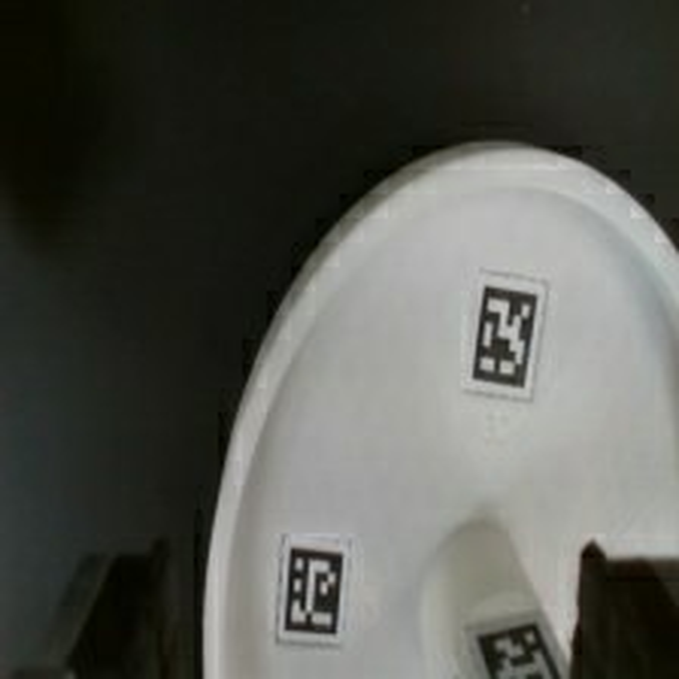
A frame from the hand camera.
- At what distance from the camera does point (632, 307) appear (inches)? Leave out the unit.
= 6.9
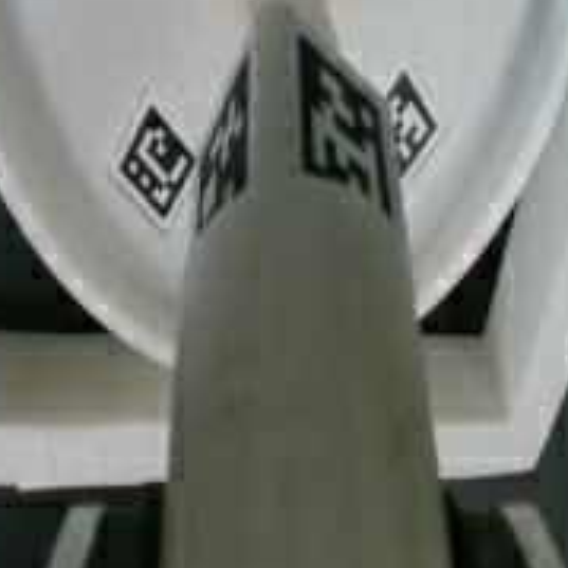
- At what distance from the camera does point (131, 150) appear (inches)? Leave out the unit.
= 6.9
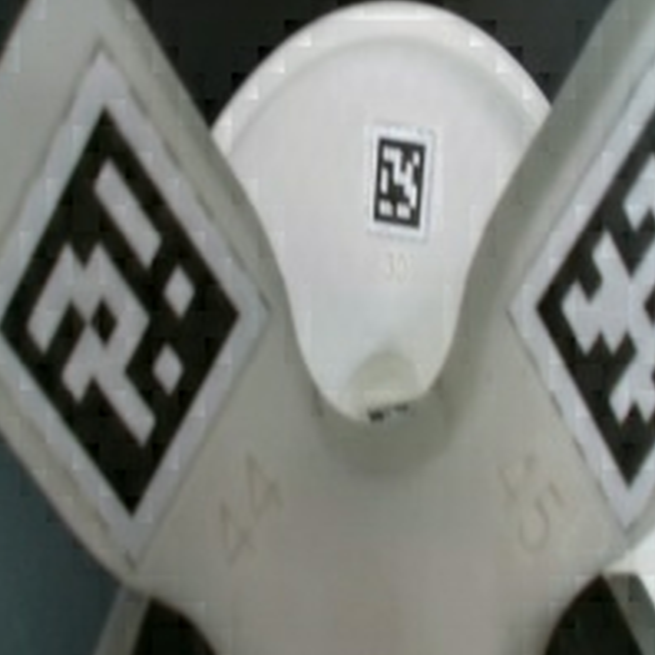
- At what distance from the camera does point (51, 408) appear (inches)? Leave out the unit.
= 2.5
